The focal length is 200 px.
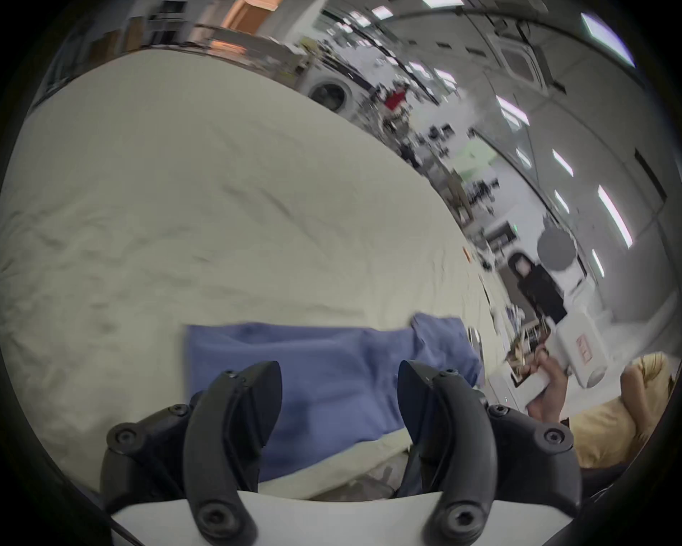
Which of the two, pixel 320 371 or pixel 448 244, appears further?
pixel 448 244

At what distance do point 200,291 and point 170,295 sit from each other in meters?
0.028

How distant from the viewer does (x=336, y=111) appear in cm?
162.3

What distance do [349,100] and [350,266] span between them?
2047mm

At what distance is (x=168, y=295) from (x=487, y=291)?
124.3 cm

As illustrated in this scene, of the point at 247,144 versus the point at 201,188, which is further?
the point at 247,144

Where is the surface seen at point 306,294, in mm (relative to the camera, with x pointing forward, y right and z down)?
(222, -38, 23)

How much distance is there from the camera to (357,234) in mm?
342

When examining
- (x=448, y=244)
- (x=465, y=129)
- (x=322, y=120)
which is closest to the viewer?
(x=322, y=120)

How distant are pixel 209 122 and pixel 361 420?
486mm

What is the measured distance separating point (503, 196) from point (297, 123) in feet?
18.456

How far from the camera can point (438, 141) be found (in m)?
3.912

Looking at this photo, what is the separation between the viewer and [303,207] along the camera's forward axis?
11.21 inches

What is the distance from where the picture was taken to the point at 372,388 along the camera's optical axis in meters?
0.209

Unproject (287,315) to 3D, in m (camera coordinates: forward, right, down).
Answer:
(0.196, -0.054, 0.042)

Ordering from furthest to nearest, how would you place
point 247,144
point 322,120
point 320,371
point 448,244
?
1. point 448,244
2. point 322,120
3. point 247,144
4. point 320,371

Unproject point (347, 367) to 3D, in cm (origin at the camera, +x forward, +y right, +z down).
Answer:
(20.2, 0.7, 10.1)

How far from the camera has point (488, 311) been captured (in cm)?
72.9

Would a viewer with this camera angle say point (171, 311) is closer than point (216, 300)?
Yes

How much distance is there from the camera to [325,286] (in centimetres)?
24.5

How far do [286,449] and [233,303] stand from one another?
0.137 metres

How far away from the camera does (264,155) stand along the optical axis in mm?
286

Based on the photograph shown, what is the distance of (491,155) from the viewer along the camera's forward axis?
369.5cm
